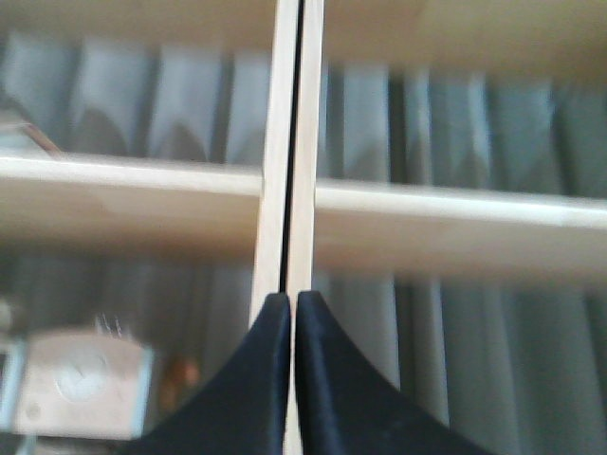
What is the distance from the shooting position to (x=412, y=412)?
0.075 meters

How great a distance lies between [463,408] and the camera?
0.643 metres

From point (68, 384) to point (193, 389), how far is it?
16.9 centimetres

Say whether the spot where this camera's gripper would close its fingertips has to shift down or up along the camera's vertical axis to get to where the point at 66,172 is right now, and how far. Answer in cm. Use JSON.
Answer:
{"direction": "up", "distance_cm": 5.7}

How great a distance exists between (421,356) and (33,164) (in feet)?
1.770

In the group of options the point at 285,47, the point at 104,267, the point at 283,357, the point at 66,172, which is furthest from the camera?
the point at 104,267

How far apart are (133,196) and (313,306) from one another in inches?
12.41

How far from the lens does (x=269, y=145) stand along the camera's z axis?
1.212ft

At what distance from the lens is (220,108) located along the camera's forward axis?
794 mm

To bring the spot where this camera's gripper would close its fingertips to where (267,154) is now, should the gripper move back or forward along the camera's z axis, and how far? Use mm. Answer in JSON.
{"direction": "forward", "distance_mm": 246}

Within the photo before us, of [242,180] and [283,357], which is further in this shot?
[242,180]

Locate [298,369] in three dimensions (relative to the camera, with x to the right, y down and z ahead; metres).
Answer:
(0.002, 0.035, 0.100)

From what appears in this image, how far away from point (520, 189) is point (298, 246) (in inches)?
23.02

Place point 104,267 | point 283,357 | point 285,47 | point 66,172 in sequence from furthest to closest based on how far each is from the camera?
1. point 104,267
2. point 285,47
3. point 66,172
4. point 283,357

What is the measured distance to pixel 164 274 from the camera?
0.687 m

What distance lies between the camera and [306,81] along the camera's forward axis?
1.288 ft

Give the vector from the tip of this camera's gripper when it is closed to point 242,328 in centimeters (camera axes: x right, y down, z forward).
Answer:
(-7.0, 14.1, 54.4)

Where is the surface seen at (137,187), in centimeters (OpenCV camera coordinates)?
(-12.2, -1.6, 37.1)

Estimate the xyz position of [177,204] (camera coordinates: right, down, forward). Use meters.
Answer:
(-0.098, -0.003, 0.403)

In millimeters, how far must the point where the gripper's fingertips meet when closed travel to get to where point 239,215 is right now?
307

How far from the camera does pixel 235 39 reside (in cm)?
73.2

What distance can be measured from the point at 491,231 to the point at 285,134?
208 mm

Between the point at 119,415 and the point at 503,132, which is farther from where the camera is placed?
the point at 503,132

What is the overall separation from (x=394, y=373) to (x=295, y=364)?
23.35 inches

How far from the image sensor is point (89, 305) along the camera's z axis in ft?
2.191

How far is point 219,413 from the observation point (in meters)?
0.073

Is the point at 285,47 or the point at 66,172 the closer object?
the point at 66,172
